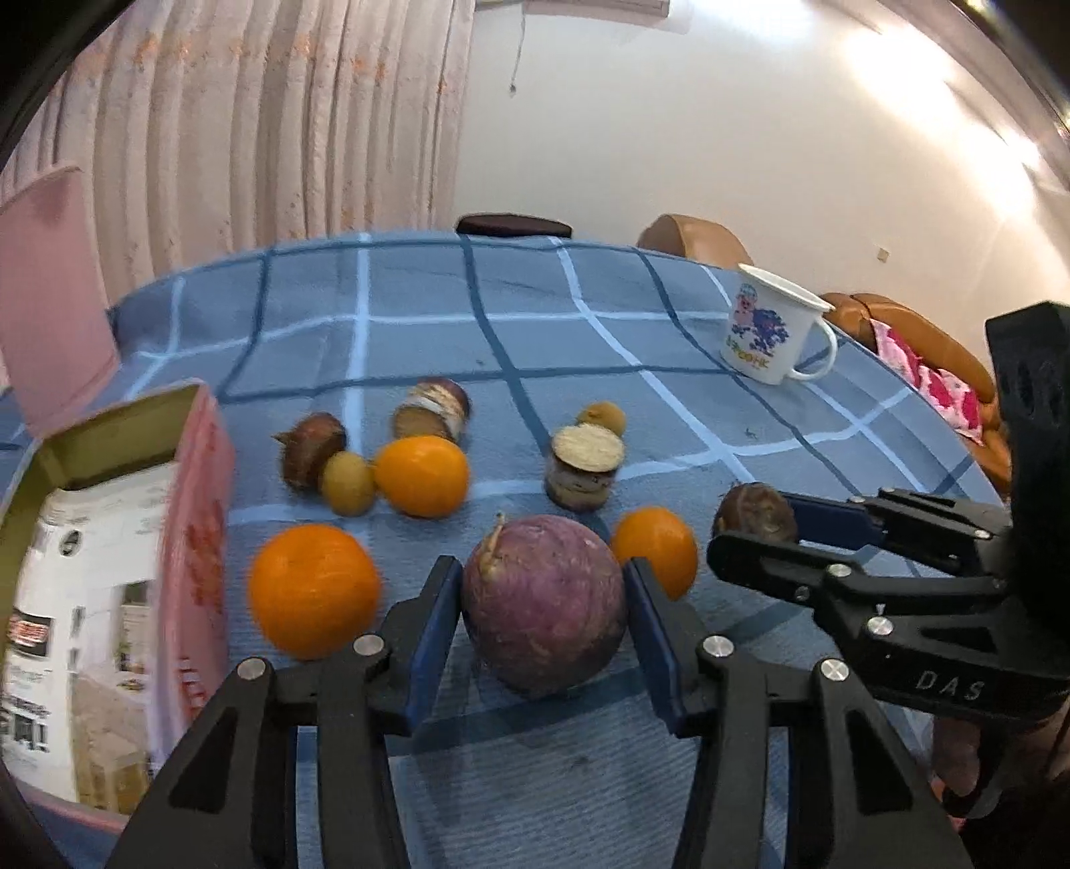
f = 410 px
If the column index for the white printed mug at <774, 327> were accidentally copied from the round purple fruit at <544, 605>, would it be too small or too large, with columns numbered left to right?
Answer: too small
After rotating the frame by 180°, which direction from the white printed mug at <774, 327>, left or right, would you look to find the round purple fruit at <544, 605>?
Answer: right
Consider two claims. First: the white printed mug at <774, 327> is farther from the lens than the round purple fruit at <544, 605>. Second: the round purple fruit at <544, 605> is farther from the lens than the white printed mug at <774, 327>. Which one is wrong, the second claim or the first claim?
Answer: the second claim
